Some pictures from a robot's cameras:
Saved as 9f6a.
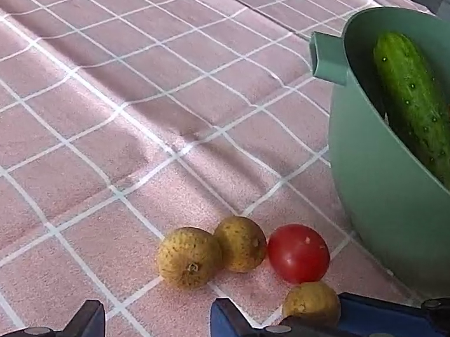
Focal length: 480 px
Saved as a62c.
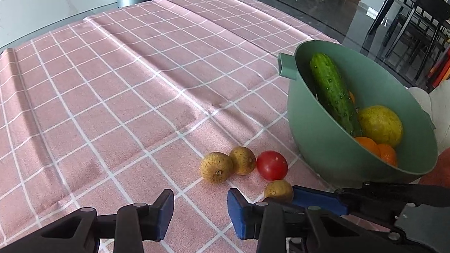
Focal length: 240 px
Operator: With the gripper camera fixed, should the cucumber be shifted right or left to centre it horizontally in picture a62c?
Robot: left
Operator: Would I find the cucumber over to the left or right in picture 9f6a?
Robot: right
